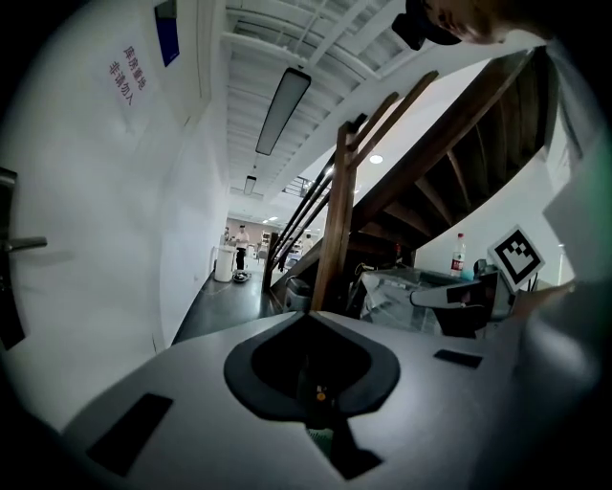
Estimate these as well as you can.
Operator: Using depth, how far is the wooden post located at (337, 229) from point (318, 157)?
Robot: 1.27m
